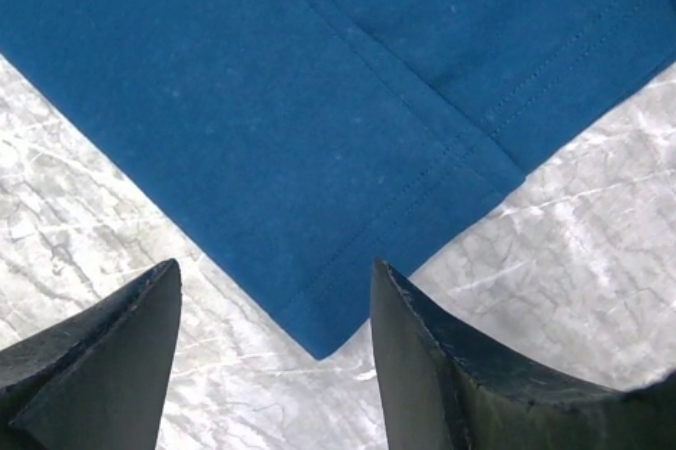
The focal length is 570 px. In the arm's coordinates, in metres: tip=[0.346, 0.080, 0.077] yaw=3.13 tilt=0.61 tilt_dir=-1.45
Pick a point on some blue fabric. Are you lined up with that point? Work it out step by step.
Blue fabric: pixel (327, 59)
Going straight down, the gripper lands at: (294, 213)
Error right in the image ≈ 0.011 m
Error up in the image ≈ 0.054 m
Image right, in the arm's axes = (cos(yaw), sin(yaw)) = (cos(3.13), sin(3.13)) = (-1.000, 0.012)
Image up, in the arm's axes = (-sin(yaw), cos(yaw)) = (-0.012, -1.000)
Move = error right × image right + error up × image up = 0.011 × (-1.000, 0.012) + 0.054 × (-0.012, -1.000) = (-0.012, -0.054) m
New position = tip + move = (0.346, 0.080) + (-0.012, -0.054) = (0.334, 0.026) m
Length of the move = √((-0.012)² + (-0.054)²) = 0.055 m
Lined up (within 0.02 m)? 0.055 ≥ 0.02, so no
